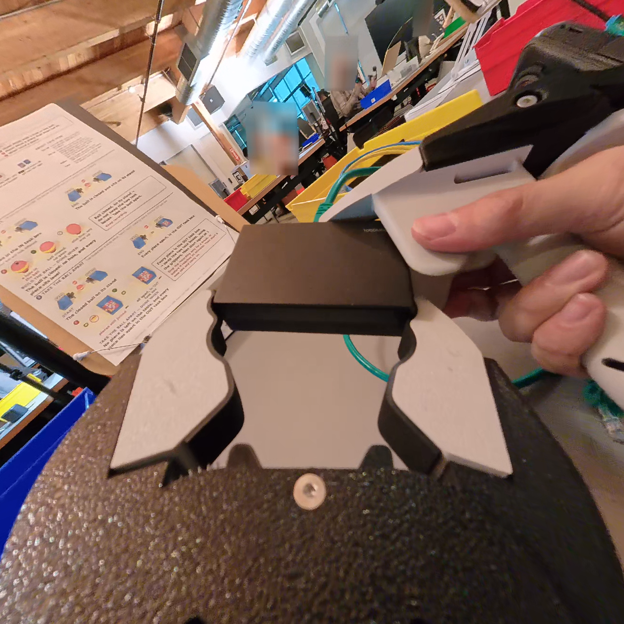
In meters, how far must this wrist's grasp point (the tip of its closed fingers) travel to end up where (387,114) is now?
0.91

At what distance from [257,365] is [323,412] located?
0.15m

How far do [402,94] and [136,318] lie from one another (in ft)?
12.57

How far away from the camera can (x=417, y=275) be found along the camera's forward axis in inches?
5.66

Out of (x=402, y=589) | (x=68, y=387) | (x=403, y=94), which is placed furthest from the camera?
(x=403, y=94)

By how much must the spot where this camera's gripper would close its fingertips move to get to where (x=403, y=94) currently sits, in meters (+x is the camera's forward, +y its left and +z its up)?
(2.848, -1.042, 2.476)

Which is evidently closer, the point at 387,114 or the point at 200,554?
the point at 200,554

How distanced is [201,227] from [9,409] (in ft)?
5.28

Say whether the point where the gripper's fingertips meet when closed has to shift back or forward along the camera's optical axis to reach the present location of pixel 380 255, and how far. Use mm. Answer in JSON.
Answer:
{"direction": "back", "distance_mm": 27}

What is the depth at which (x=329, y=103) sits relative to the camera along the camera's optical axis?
10.780ft

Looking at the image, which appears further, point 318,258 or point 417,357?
point 318,258

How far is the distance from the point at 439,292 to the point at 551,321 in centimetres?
4.7

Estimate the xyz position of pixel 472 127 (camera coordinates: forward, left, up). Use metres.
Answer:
(0.101, -0.062, 0.071)

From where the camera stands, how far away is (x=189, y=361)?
0.08 meters

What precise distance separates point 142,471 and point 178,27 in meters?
6.86

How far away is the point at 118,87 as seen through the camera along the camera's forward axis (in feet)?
14.19

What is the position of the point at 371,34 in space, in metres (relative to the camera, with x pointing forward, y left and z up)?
(4.622, -1.047, 4.897)

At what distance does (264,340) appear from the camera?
40.9 cm

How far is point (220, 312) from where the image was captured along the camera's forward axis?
11.6cm

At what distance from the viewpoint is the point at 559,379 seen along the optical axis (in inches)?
6.18

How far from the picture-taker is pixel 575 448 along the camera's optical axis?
13.3 cm

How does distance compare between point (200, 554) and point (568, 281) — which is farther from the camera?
point (568, 281)

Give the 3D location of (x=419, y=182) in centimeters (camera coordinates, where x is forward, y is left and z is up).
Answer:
(11.3, -4.7, 5.6)

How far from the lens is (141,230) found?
1.414ft

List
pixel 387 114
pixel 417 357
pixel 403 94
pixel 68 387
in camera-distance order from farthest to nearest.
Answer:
pixel 403 94
pixel 68 387
pixel 387 114
pixel 417 357

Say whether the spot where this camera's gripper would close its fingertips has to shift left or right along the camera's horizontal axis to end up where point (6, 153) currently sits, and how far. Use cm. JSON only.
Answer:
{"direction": "left", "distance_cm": 49.4}

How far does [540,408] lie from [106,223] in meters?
0.57
